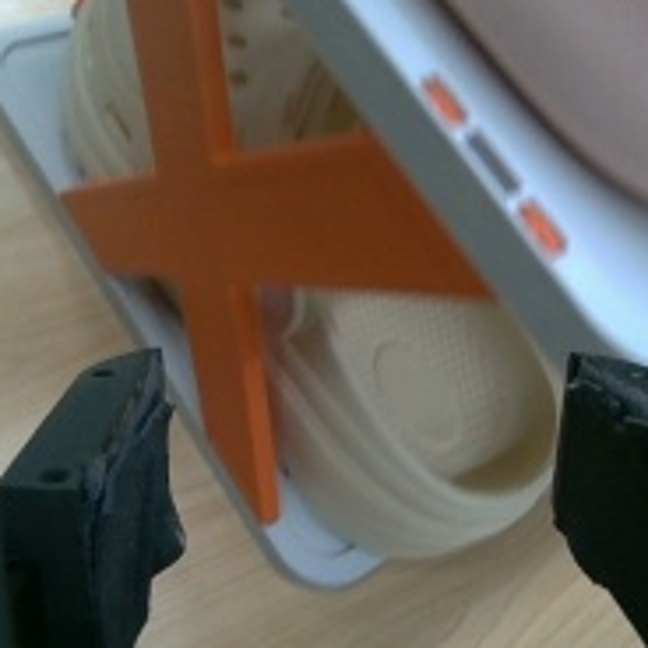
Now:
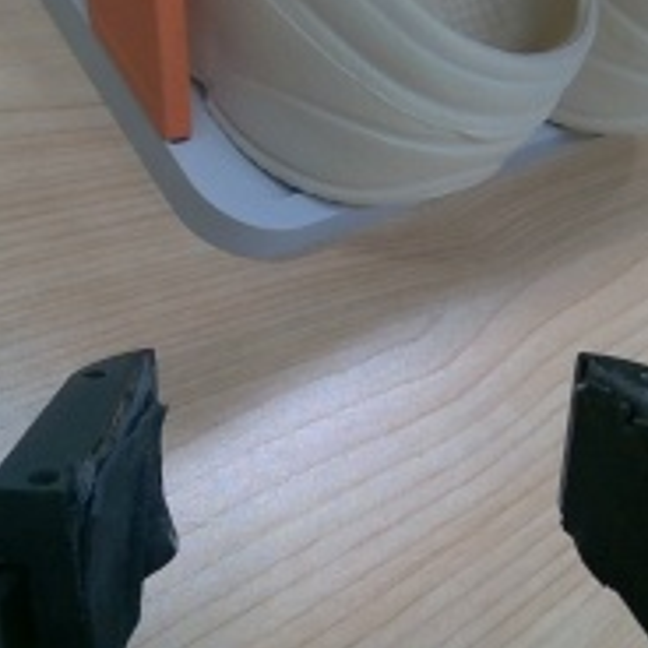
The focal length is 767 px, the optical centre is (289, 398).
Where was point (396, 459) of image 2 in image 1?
out of view
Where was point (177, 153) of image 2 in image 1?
[266, 526]
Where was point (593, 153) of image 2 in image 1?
hidden
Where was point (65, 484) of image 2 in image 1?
on the gripper
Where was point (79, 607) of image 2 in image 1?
on the gripper
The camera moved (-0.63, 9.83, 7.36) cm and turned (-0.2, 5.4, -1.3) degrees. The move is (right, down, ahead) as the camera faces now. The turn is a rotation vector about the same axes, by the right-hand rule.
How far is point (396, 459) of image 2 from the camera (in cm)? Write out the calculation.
Match in image 1: out of view, so can't triangulate
Depth by eye ≈ 18.0 cm
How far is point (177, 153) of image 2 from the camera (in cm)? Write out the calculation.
Match in image 1: (266, 526)
Lens distortion: small
Corrected for the turn = (266, 526) rotated by (0.2, -5.4, 1.3) degrees = (190, 523)
Parallax in y = 523 − 153 = 370 px
Pixels from centre = 523 − 398 = 125 px
Depth = (focal length × move down − pixels from centre × move ahead) ÷ parallax = (767 × 9.83 − 125 × 7.36) ÷ 370 = (7539.61 − 920) ÷ 370 = 6619.61 ÷ 370 = 17.9 cm
